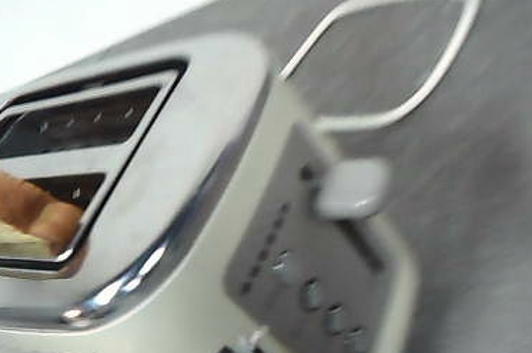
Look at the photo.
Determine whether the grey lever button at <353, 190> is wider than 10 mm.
Yes.
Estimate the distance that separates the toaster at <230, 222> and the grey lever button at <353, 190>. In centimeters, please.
5.6 cm.
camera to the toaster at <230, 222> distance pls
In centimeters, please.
23.1 cm.
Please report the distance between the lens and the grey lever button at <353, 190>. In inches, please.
10.1 in.
